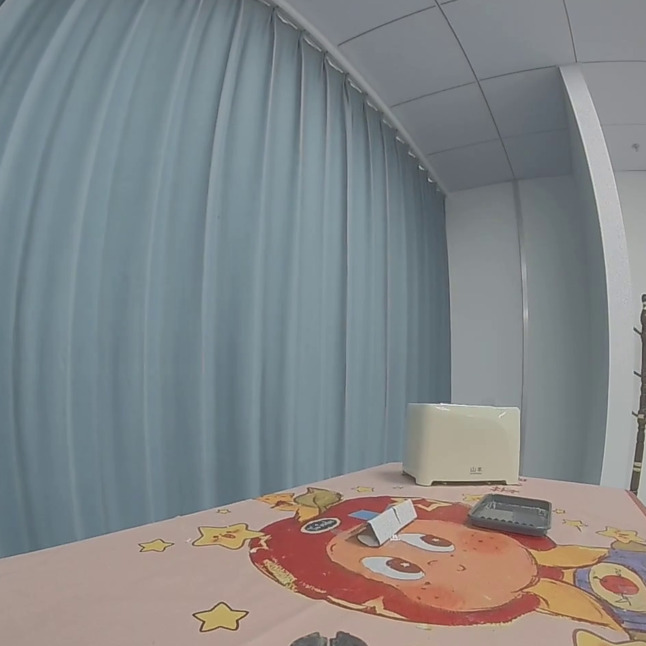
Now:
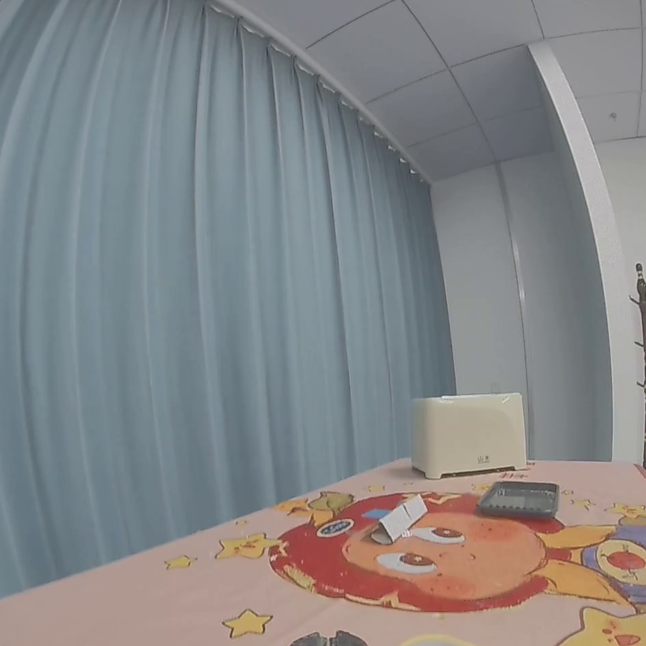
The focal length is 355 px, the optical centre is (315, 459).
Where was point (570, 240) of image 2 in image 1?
[579, 265]
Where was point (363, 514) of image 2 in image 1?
[351, 514]
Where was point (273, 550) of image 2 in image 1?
[254, 542]
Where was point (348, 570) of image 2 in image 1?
[331, 570]
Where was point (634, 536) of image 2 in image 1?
[627, 561]
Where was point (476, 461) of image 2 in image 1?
[468, 471]
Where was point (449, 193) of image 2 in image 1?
[464, 205]
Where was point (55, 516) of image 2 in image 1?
[33, 488]
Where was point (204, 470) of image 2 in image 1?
[190, 455]
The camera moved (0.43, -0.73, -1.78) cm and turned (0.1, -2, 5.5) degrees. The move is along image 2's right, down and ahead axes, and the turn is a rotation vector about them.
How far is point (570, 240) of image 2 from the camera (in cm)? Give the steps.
Match in image 1: (579, 265)
Lens distortion: too large to triangulate
Depth ≈ 199.6 cm
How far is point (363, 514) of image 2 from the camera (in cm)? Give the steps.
Match in image 1: (351, 514)
Lens distortion: small
Without the rotation = (351, 514) rotated by (-0.1, 2, -5.5) degrees = (369, 511)
Shift in x = 369 - 363 = 6 px, too small to triangulate
Depth ≈ 50.0 cm
